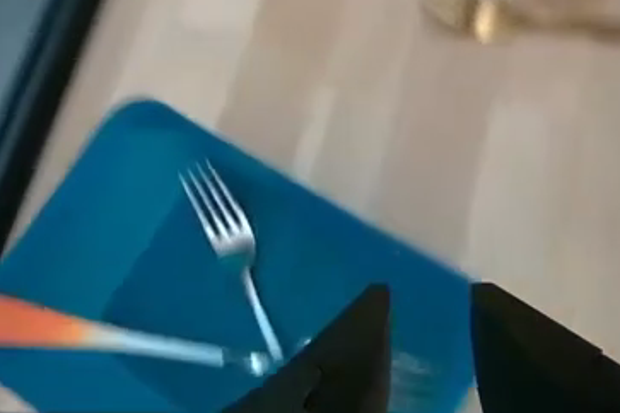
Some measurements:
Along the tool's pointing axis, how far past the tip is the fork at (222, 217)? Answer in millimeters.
167 mm
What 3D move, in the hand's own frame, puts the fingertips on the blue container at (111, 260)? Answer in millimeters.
144 mm left, 63 mm down, 153 mm forward
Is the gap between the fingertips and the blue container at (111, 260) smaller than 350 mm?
yes
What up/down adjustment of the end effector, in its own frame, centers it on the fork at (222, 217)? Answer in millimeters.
45 mm down
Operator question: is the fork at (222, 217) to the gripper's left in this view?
yes
